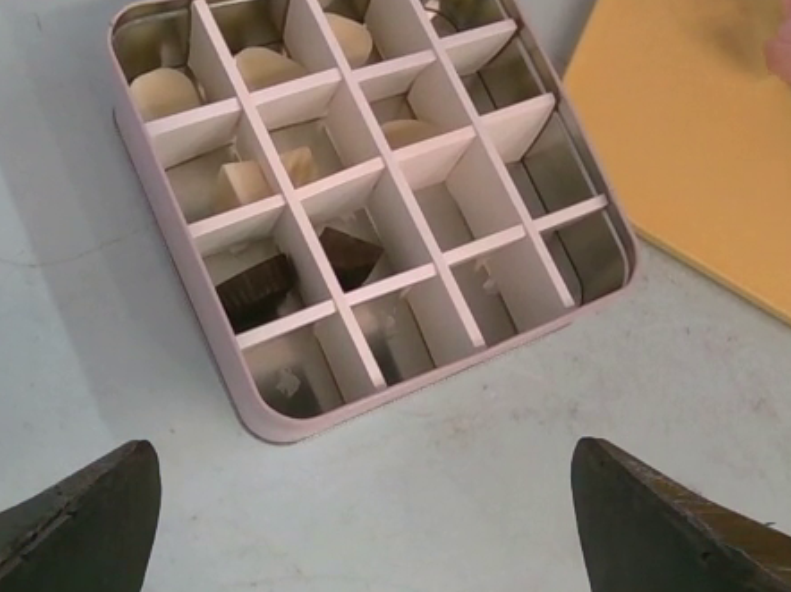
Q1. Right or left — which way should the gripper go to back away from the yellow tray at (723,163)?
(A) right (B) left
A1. (B)

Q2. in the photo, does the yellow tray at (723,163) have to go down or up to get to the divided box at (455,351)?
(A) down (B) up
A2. (A)

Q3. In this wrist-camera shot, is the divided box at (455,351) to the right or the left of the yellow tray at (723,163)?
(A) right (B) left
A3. (B)

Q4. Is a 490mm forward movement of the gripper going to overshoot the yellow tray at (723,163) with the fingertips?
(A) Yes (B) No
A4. (A)

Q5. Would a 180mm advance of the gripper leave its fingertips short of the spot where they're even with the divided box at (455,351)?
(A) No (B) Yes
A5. (A)

